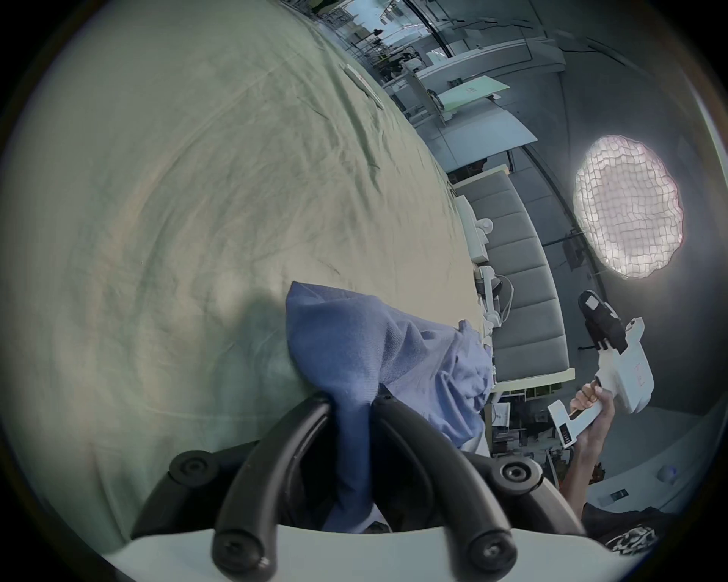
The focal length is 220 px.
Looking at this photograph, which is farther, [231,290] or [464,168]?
[464,168]

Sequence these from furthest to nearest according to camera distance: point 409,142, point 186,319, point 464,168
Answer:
point 464,168, point 409,142, point 186,319

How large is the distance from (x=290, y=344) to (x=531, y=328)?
99.3 cm

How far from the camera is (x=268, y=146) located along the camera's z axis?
0.121 metres

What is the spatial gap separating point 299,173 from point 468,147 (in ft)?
10.997

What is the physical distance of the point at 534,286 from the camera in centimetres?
76.7

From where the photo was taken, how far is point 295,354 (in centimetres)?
10.3

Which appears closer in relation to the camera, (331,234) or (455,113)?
(331,234)

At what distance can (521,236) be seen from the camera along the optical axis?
0.851 metres

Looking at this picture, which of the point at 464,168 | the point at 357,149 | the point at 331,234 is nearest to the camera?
the point at 331,234

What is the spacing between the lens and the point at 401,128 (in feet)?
1.739

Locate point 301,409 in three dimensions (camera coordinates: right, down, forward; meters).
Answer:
(-0.026, 0.049, 0.079)

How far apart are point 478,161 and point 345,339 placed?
123.62 inches

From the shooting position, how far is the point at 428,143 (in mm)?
2976

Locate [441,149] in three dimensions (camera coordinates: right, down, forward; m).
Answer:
(1.197, -2.207, 2.724)

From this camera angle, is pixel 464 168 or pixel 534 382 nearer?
pixel 534 382

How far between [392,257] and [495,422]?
8.583 ft

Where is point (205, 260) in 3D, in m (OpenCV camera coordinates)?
(-0.072, -0.014, 0.080)

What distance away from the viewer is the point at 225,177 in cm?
9.2

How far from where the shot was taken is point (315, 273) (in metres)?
0.134

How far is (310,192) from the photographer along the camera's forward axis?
0.147 m

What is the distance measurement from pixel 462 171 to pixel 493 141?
2.223 ft
